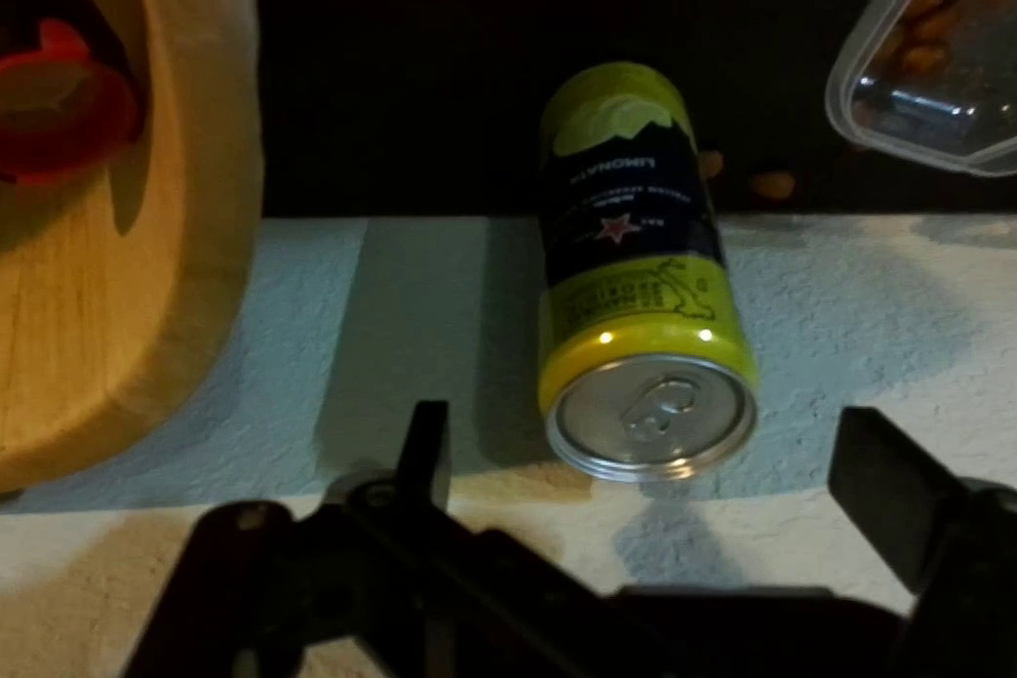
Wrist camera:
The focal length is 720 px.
width across the can seen at 648,377 - 1.9 in
the can seen at 648,377 distance from lens - 6.7 in
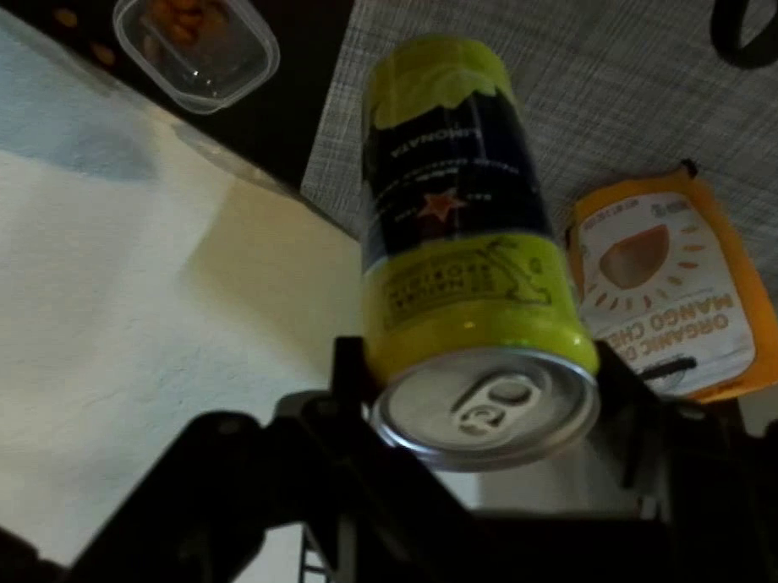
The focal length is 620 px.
the can seen at 479,345 distance from lens - 5.1 in
